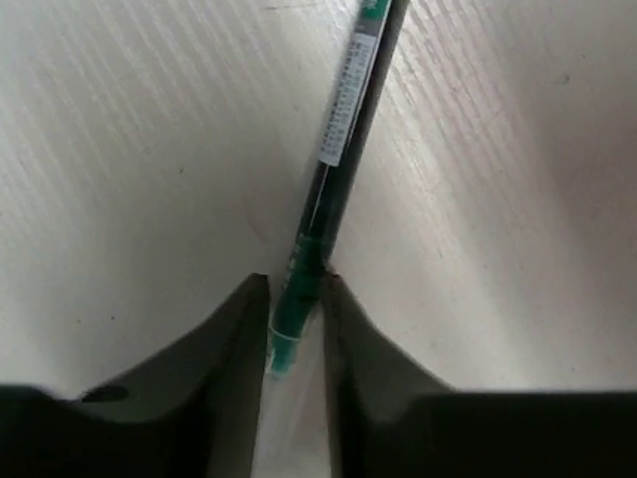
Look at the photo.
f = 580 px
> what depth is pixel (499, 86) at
About 0.136 m.
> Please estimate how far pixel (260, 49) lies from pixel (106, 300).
About 0.075 m.
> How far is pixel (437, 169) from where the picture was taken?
About 0.142 m.
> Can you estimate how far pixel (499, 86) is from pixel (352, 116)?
About 0.035 m.
